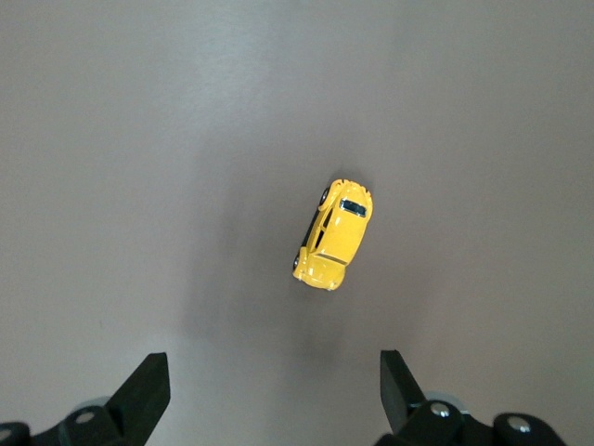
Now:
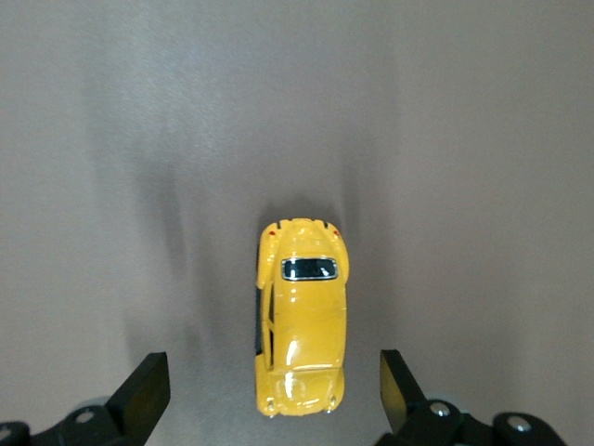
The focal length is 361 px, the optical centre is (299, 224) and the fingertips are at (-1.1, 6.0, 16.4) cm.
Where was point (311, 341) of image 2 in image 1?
[340, 243]
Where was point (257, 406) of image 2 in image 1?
[293, 271]
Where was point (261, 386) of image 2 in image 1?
[301, 261]
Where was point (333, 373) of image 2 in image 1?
[341, 268]
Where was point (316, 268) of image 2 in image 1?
[356, 208]
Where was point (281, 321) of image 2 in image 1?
[330, 227]
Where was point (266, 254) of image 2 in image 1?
[332, 192]
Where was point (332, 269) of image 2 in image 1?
[363, 212]
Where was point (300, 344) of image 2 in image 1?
[334, 242]
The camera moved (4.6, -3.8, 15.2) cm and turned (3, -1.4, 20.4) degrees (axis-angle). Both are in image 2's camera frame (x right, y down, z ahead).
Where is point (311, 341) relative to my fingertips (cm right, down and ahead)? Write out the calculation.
In image 1: (340, 243)
Lens distortion: small
Without the rotation = (340, 243) rotated by (-3, 1.4, -20.4) degrees = (356, 245)
Shift in y = 245 − 341 = -96 px
Pixels from centre = 245 − 224 = 21 px
Depth = (focal length × move down − pixels from centre × move ahead) ÷ shift = (361 × (-3.8) − 21 × 15.2) ÷ (-96) = (-1371.8 − 319.2) ÷ (-96) = -1691 ÷ (-96) = 17.6 cm
Right of the camera = (x − centre x) × depth ÷ focal length = (311 − 299) × 17.6 ÷ 361 = 0.6 cm
Down from the camera = (y − centre y) × depth ÷ focal length = (341 − 224) × 17.6 ÷ 361 = 5.7 cm
From the fingertips = (right, down, depth) − fingertips = (0.6, 5.7, 17.6) − (-1.1, 6.0, 16.4) = (1.7, -0.3, 1.2) cm
Between the fingers? maybe
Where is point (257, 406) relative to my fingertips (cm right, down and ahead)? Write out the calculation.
In image 1: (293, 271)
Lens distortion: small
Without the rotation = (293, 271) rotated by (-3, 1.4, -20.4) degrees = (322, 288)
Shift in y = 288 − 406 = -118 px
Pixels from centre = 288 − 224 = 64 px
Depth = (focal length × move down − pixels from centre × move ahead) ÷ shift = (361 × (-3.8) − 64 × 15.2) ÷ (-118) = (-1371.8 − 972.8) ÷ (-118) = -2344.6 ÷ (-118) = 19.9 cm
Right of the camera = (x − centre x) × depth ÷ focal length = (257 − 299) × 19.9 ÷ 361 = -2.3 cm
Down from the camera = (y − centre y) × depth ÷ focal length = (406 − 224) × 19.9 ÷ 361 = 10.0 cm
From the fingertips = (right, down, depth) − fingertips = (-2.3, 10.0, 19.9) − (-1.1, 6.0, 16.4) = (-1.2, 4.0, 3.5) cm
Between the fingers? no
